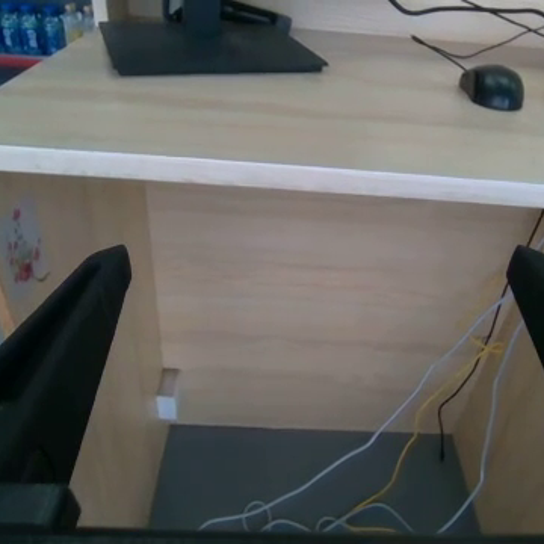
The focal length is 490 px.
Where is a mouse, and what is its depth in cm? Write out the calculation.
Pixel: (490, 82)
Opposite edges: (461, 88), (523, 88)
Size in pixels = 523 - 461 = 62 px
Real size ≈ 6.0 cm
Depth = focal length × real size / size in pixels = 490 × 6.0 / 62 = 47.4 cm
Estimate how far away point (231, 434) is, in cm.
122.6
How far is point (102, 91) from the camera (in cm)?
44.6
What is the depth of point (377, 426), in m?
1.275
